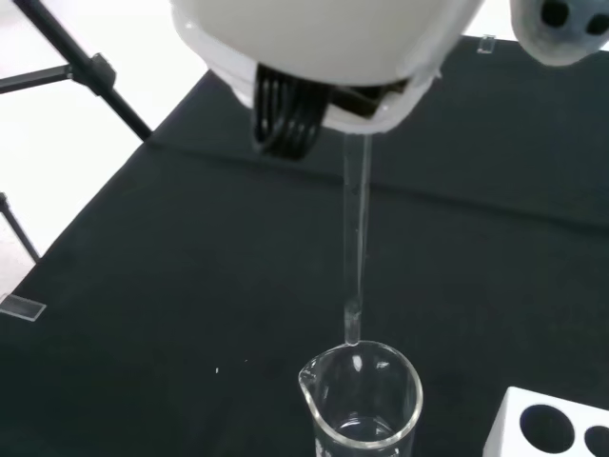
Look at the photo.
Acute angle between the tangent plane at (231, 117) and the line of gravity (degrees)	90°
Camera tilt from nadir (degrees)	44°
